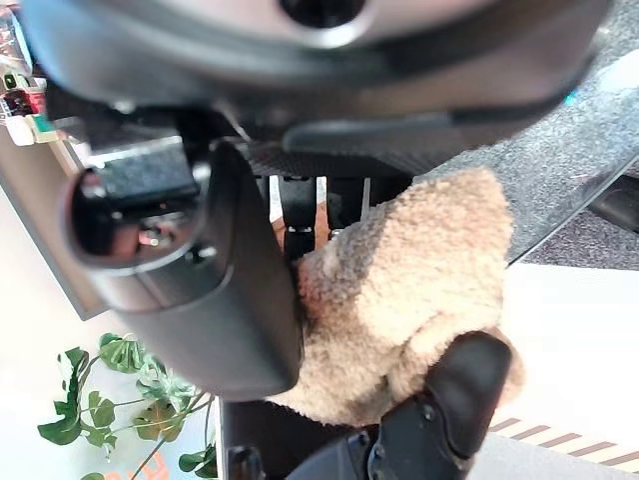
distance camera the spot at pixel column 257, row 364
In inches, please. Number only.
3.3
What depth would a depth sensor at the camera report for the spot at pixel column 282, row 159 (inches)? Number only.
3.1
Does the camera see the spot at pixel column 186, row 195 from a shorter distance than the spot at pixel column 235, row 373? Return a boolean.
True
